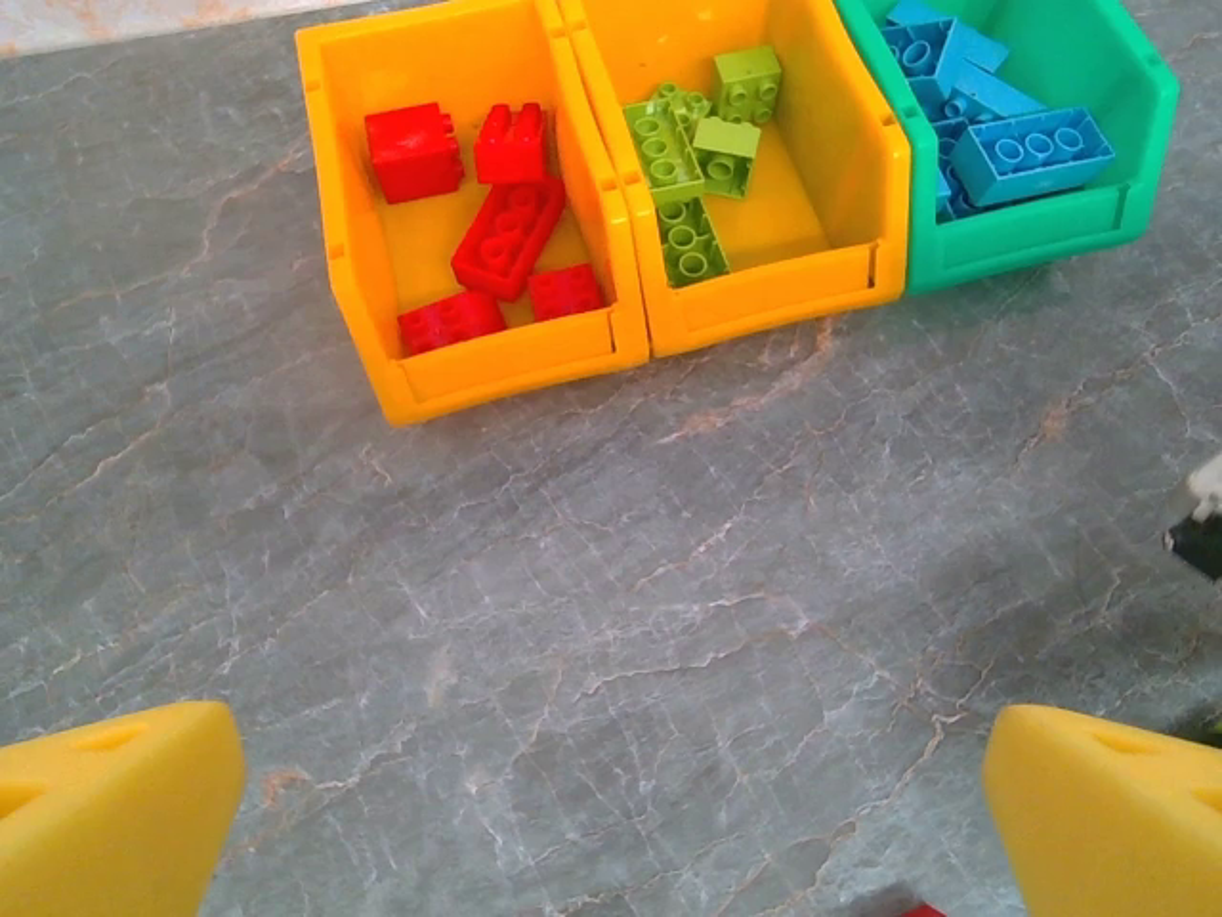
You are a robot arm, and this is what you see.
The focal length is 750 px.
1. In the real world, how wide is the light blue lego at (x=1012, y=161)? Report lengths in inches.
Close to 1.5 inches.
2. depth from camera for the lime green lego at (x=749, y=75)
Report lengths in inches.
15.1 inches or so.
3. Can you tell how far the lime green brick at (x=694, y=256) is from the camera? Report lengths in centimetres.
It's 35.7 centimetres away.
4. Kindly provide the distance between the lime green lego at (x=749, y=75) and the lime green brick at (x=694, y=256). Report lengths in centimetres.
Roughly 10.9 centimetres.
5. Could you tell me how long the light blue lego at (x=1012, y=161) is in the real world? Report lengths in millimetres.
69 millimetres.
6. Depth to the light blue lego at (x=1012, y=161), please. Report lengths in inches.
The light blue lego at (x=1012, y=161) sits about 13.4 inches away.
